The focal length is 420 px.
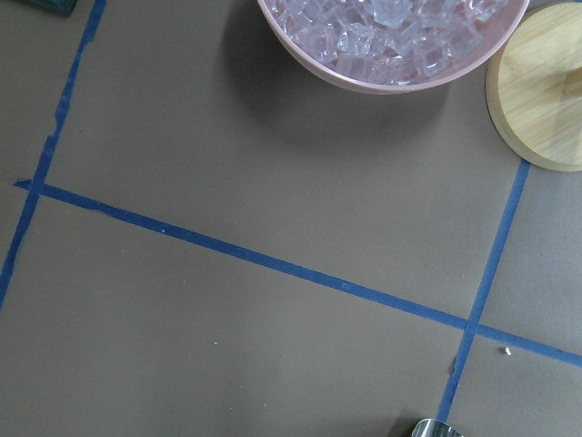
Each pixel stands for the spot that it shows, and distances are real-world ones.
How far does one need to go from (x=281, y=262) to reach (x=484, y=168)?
0.661 ft

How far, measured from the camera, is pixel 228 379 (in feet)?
1.207

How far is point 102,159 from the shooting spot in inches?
14.20

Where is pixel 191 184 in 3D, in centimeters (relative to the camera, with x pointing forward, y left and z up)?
(36.5, 8.7, 2.8)

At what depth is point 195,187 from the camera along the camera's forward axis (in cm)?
36.5

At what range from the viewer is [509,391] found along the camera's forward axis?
0.383 metres

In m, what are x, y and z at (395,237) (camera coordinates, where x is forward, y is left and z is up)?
(0.376, -0.092, -0.018)

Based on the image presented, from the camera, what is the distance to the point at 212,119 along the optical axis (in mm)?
366

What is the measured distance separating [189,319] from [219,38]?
0.805 ft

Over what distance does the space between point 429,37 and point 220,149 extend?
19.1cm

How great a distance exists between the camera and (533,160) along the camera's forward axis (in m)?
0.378

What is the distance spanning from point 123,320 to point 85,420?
9.1 centimetres

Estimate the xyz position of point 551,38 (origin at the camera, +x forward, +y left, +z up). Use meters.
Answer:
(0.369, -0.229, 0.157)

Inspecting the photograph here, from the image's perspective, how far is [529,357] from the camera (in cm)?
38.4

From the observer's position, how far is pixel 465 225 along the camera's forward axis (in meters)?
0.379

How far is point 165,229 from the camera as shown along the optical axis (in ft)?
1.193

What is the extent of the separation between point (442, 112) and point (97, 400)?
15.49 inches

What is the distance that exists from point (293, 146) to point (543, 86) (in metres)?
0.227
